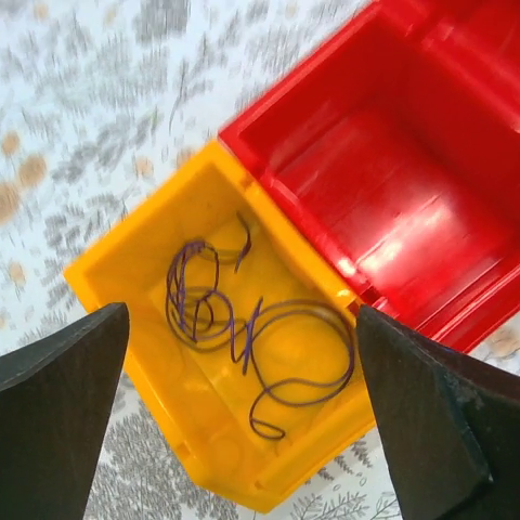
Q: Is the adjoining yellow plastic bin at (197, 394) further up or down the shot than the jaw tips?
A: down
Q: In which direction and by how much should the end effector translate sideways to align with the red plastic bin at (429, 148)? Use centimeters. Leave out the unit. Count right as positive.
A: 12.2
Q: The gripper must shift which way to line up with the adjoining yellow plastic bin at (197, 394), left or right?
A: left
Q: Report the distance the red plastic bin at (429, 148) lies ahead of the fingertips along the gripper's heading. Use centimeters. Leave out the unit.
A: 15.7
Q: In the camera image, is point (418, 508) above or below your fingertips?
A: below
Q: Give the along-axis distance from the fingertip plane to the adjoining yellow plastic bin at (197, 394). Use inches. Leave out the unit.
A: 0.9
